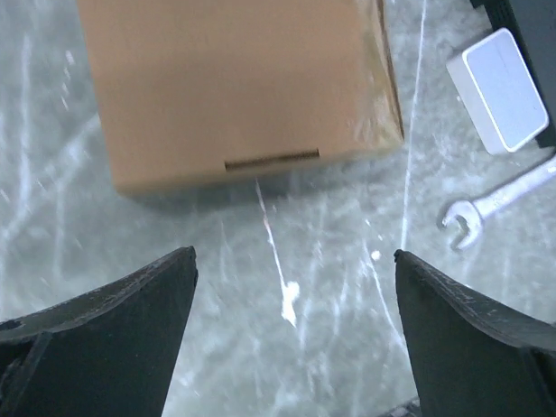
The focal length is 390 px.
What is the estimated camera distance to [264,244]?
0.296 meters

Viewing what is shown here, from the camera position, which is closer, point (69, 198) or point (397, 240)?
point (69, 198)

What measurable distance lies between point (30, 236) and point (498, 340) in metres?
0.268

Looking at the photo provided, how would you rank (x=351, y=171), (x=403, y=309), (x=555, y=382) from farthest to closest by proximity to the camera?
(x=351, y=171) → (x=403, y=309) → (x=555, y=382)

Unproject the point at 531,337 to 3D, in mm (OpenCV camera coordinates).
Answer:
(45, 23, 66)

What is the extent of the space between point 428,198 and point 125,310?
0.303m

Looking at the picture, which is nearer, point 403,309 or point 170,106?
point 403,309

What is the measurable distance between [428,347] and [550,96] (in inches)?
14.70

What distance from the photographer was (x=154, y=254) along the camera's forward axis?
0.896 feet

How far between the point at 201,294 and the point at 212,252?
31 millimetres

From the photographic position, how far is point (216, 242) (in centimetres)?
28.6

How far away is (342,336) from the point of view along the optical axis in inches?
12.30

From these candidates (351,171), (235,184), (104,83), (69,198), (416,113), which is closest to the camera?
(104,83)

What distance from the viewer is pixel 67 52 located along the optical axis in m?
0.262

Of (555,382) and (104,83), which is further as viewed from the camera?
(104,83)

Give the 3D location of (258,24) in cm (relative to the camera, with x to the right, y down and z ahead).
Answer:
(-1.1, -11.0, 23.5)

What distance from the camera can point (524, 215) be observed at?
37.7 cm

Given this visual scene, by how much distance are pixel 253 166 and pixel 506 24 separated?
1.013 feet

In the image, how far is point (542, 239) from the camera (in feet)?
1.258

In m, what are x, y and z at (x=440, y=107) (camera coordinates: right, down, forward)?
(0.151, -0.093, 0.350)

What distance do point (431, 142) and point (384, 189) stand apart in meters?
0.068

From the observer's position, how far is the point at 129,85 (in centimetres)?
21.2

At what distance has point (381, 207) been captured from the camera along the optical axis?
1.073 feet
